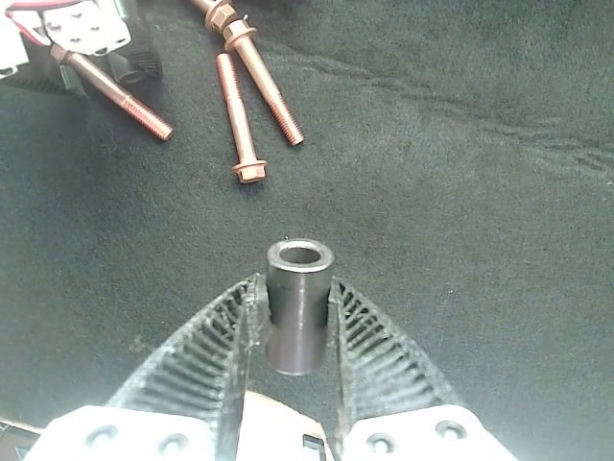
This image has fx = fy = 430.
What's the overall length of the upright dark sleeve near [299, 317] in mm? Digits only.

43

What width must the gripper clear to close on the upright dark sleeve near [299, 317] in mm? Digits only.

18

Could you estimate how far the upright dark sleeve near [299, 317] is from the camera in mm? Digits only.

128

